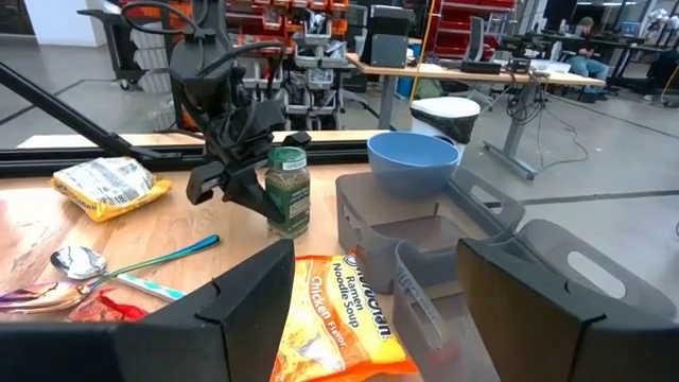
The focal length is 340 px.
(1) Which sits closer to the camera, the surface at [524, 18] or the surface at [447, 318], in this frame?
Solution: the surface at [447, 318]
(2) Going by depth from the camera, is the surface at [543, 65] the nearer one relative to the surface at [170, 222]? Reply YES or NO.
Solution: NO
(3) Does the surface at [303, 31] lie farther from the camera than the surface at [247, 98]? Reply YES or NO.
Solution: YES
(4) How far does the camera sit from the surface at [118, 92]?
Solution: 3.55 m
